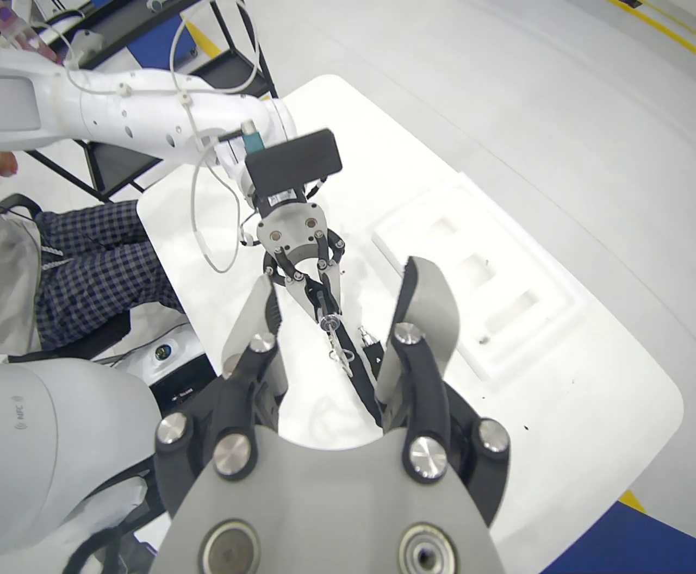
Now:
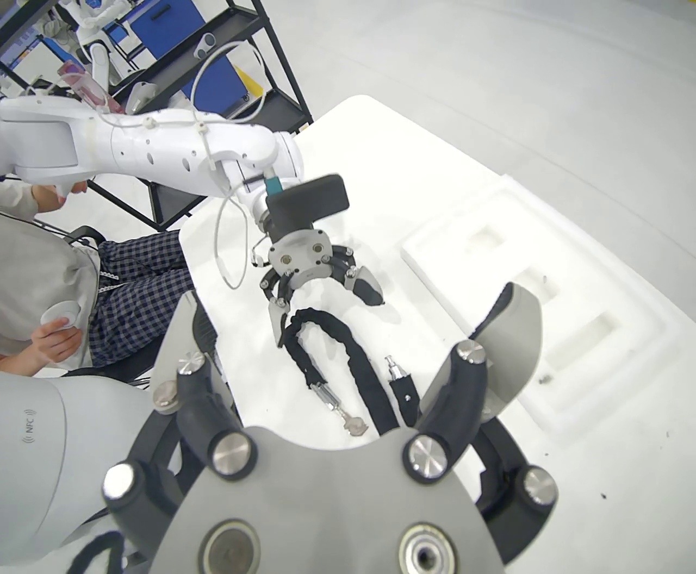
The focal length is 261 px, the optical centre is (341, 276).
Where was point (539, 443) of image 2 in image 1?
[477, 390]
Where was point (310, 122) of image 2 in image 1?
[273, 92]
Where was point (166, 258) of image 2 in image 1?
[117, 232]
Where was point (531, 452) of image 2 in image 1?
[473, 400]
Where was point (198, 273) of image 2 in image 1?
[166, 250]
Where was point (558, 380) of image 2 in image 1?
[493, 341]
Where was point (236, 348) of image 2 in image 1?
[213, 324]
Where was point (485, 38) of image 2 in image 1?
[445, 24]
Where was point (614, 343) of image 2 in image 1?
[534, 313]
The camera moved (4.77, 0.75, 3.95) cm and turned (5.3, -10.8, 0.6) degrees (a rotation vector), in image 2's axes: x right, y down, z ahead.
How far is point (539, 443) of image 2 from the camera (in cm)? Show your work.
Match in image 1: (477, 390)
Lens distortion: too large to triangulate
Estimated depth ≈ 29.4 cm
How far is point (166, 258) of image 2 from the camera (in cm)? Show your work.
Match in image 1: (117, 232)
Lens distortion: too large to triangulate
Estimated depth ≈ 76.9 cm
